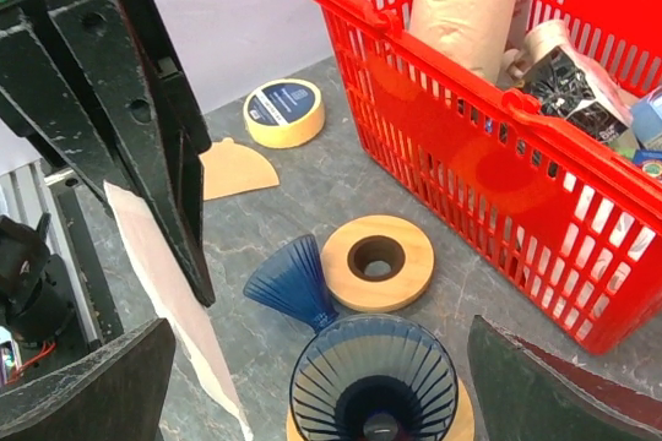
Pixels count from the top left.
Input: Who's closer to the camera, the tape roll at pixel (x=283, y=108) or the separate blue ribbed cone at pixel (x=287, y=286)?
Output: the separate blue ribbed cone
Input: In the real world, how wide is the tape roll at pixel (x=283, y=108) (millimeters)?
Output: 108 millimeters
